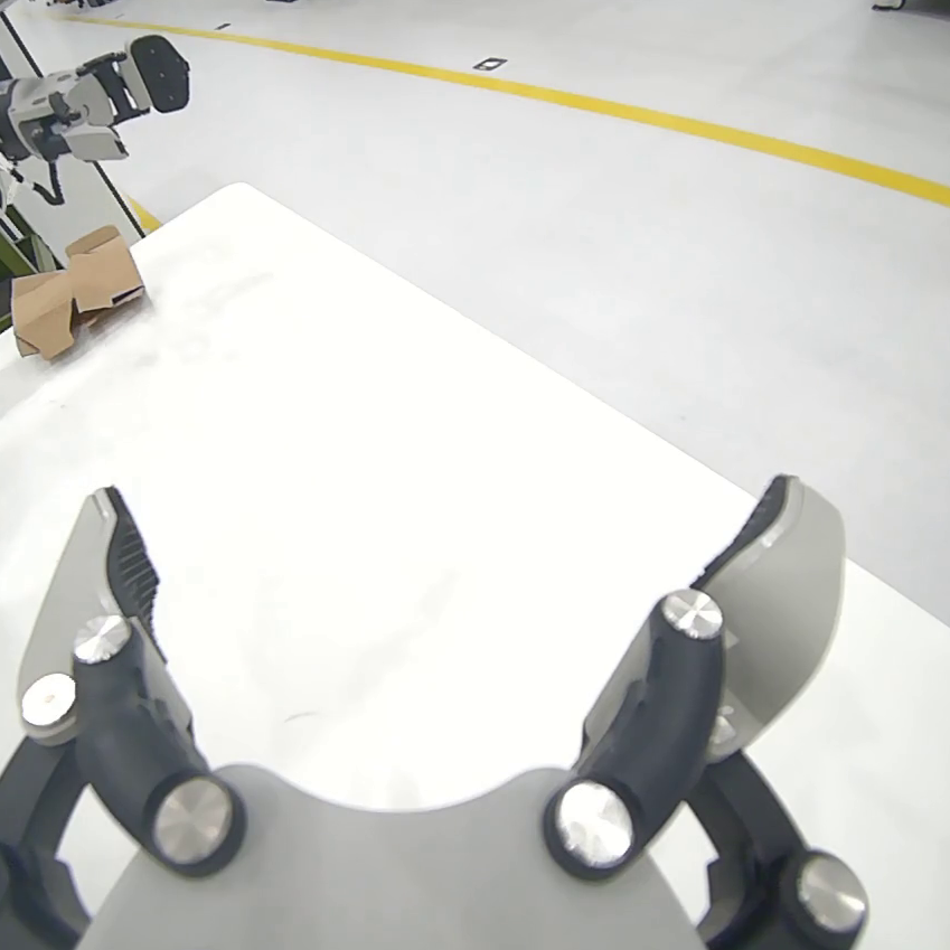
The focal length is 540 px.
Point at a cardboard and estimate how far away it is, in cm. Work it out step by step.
Position in the image: (101, 278)
Endpoints: (14, 330), (132, 258)
Apparent span = sqrt((132 - 14)^2 + (330 - 258)^2) = 138 px
Physical span: about 15.3 cm
Distance from the camera = focal length * physical span / apparent span = 540 * 15.3 / 138 = 59.9 cm
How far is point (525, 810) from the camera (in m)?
0.059
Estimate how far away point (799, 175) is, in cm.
146.9
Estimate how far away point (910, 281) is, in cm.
116.8
